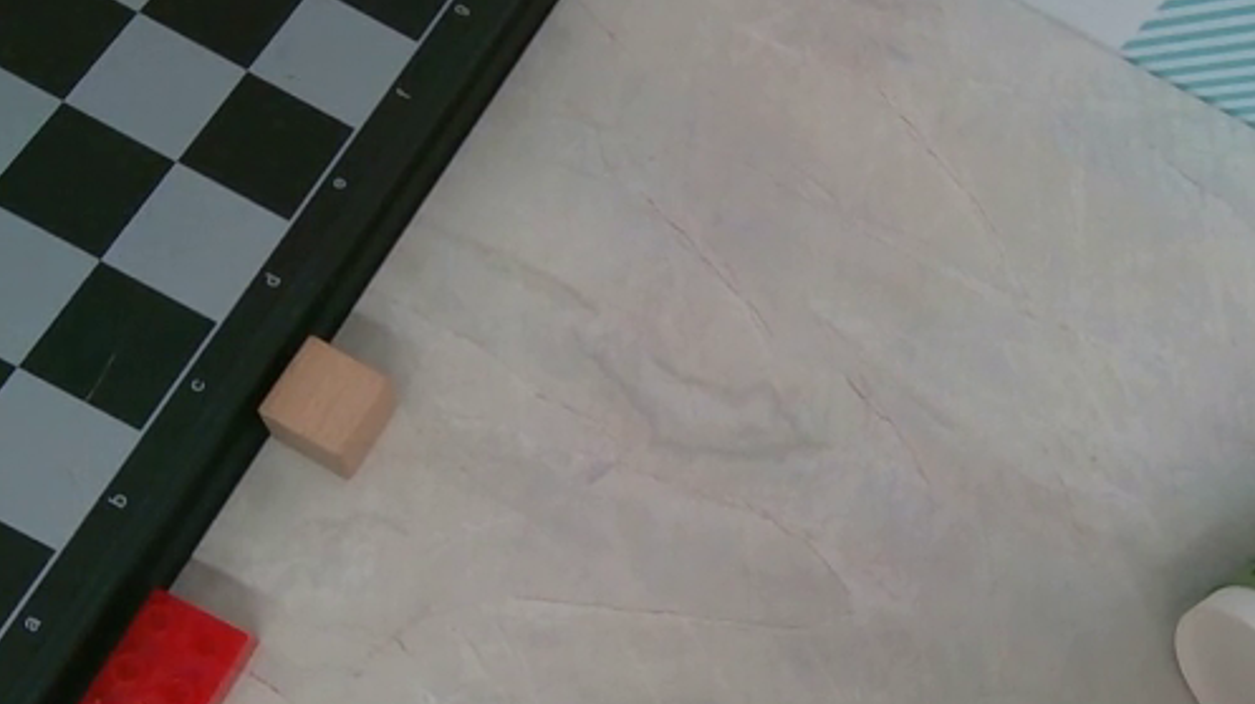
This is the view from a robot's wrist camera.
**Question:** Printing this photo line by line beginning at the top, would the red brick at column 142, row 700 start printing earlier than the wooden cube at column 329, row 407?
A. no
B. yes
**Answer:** A

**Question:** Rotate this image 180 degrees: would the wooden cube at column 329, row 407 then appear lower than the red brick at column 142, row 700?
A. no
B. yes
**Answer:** B

